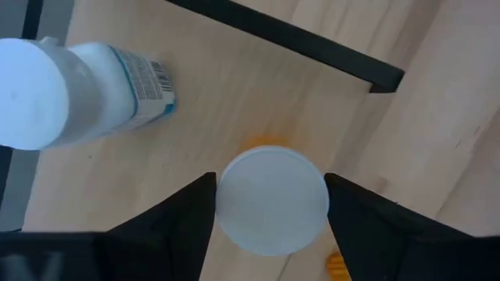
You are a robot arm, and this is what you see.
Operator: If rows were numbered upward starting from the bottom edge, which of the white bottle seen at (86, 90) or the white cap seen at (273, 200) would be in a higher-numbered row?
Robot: the white bottle
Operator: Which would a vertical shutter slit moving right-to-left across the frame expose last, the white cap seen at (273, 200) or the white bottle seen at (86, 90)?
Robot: the white bottle
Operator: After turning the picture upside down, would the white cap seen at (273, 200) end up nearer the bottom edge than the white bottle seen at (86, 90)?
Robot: no
